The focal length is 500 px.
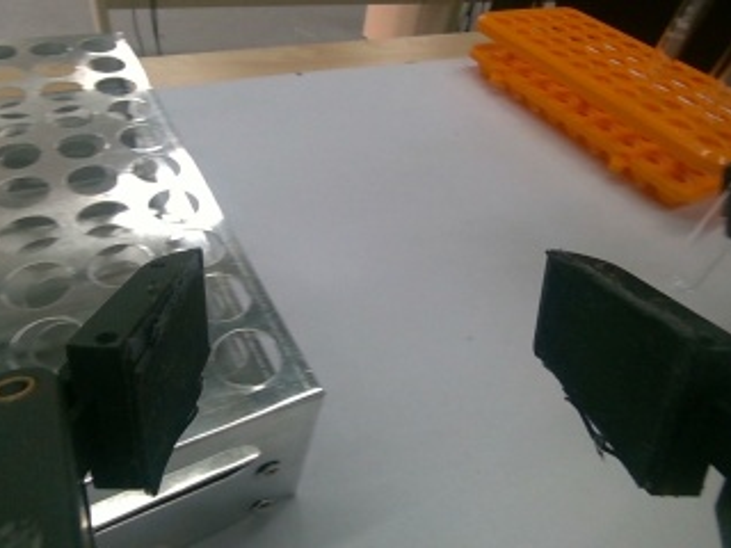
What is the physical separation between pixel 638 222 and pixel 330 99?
0.24m

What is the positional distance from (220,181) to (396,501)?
20.9 cm

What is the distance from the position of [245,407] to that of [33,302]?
0.227 ft

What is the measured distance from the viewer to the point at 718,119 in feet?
1.20

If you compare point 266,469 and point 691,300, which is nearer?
point 266,469

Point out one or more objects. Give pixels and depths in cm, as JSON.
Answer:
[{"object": "metal tube rack", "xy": [53, 229], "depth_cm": 15.3}]

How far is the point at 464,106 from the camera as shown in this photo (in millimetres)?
427

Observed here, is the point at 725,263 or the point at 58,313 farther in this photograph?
the point at 725,263

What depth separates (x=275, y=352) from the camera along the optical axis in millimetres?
139

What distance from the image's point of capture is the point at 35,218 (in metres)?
0.15

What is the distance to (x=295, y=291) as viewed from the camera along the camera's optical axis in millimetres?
251

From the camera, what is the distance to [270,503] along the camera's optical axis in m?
0.17

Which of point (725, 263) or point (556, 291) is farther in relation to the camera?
point (725, 263)

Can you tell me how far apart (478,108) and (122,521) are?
0.40m

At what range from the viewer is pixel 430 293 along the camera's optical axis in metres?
0.27

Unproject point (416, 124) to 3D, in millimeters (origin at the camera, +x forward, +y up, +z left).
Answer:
(392, 117, -39)

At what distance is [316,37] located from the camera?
2155mm

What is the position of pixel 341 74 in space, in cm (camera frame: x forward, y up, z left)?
(43.2, 17.4, 2.2)
